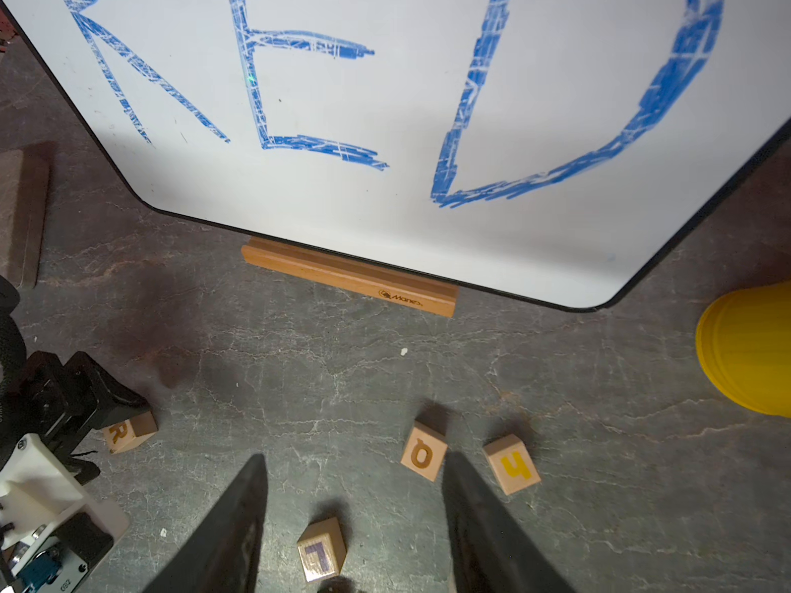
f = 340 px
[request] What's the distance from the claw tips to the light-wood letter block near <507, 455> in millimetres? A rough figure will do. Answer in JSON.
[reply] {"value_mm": 222}
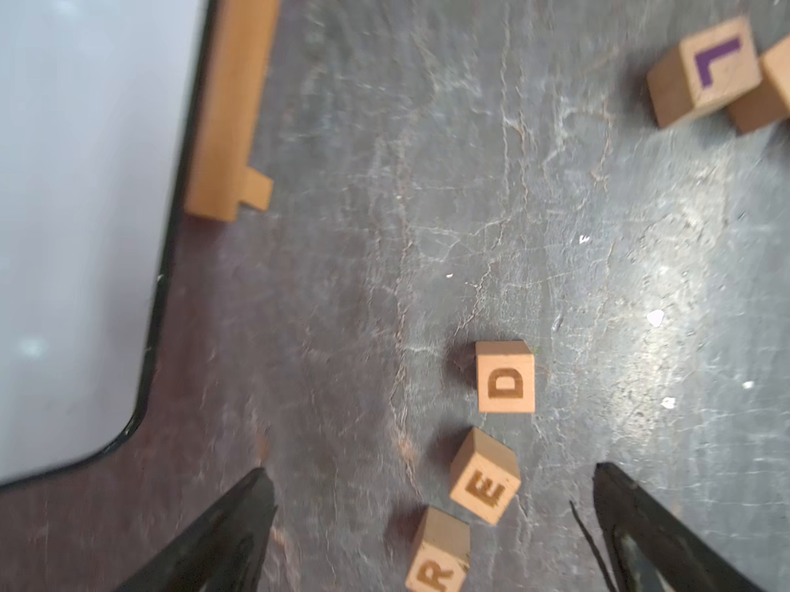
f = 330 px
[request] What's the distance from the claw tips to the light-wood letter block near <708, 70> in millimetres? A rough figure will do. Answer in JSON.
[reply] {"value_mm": 202}
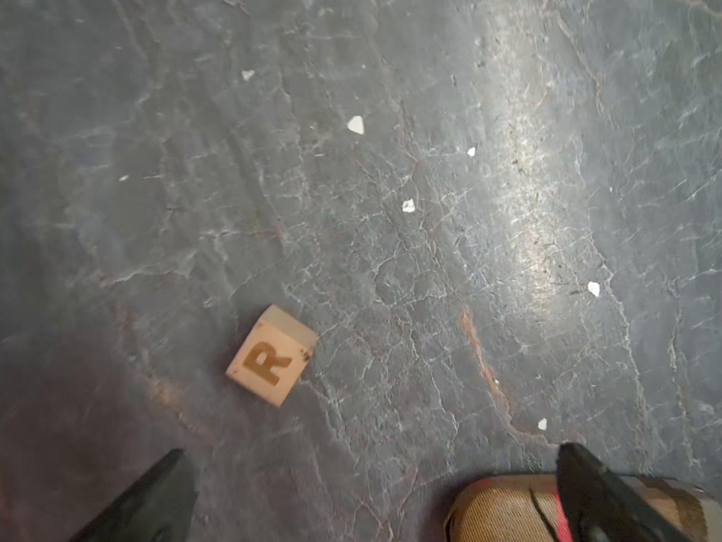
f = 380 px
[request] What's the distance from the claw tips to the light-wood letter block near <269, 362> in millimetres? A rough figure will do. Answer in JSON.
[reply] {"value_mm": 95}
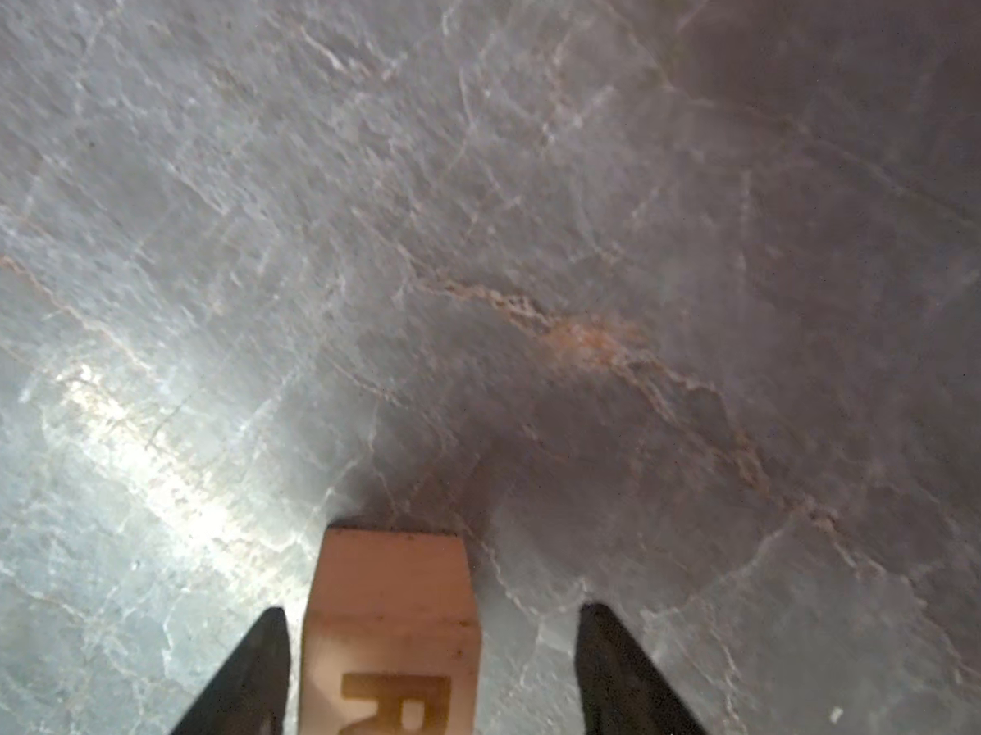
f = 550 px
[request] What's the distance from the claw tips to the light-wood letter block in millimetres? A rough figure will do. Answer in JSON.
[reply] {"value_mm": 9}
